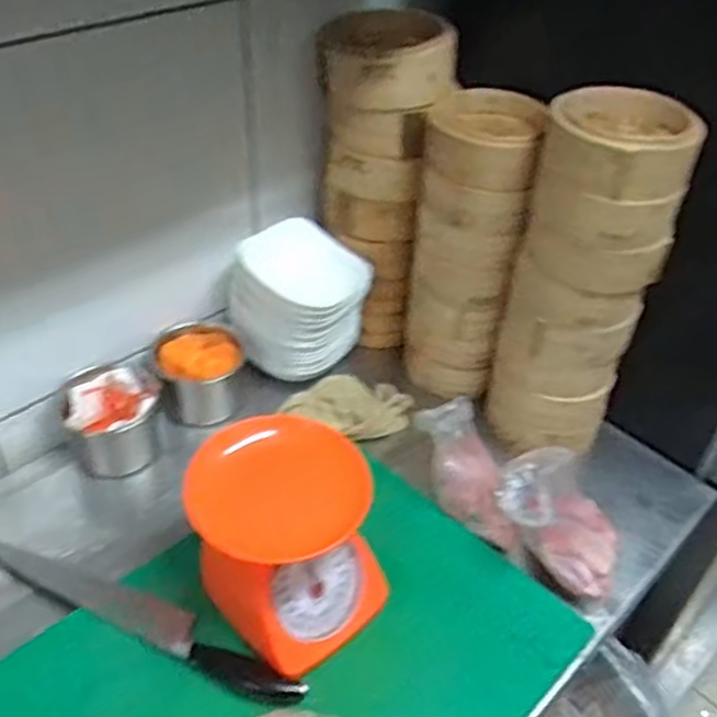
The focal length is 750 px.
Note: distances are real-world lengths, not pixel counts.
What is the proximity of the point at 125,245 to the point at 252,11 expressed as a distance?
32.7 cm

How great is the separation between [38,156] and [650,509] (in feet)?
2.803

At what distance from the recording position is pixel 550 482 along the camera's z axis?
83.9 centimetres

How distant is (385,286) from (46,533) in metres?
0.583

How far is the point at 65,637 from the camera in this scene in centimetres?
77.9

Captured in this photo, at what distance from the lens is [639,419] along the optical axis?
3.602 feet

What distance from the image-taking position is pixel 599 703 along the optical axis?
3.817 feet

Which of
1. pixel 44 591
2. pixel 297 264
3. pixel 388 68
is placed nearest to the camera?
pixel 44 591

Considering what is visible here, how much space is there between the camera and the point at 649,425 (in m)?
1.096

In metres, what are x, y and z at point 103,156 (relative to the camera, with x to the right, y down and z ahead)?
(-0.298, -0.236, 0.878)

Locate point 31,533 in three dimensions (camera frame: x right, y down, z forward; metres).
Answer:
(-0.440, 0.235, 1.009)

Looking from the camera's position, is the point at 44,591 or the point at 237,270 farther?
the point at 237,270

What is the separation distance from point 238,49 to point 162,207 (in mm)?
218

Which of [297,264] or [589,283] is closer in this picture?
[589,283]

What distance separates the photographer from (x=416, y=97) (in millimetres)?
944

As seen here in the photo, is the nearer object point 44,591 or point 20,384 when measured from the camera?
point 44,591

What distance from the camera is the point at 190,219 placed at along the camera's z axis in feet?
3.340

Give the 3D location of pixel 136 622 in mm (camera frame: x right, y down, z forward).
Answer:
(-235, 280, 796)

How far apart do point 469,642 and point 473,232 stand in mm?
487

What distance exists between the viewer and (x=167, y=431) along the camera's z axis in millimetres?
1050

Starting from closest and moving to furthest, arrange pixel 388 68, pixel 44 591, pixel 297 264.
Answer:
pixel 44 591 < pixel 388 68 < pixel 297 264

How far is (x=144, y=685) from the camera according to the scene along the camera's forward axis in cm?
75.6

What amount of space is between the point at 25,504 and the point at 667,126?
915 millimetres
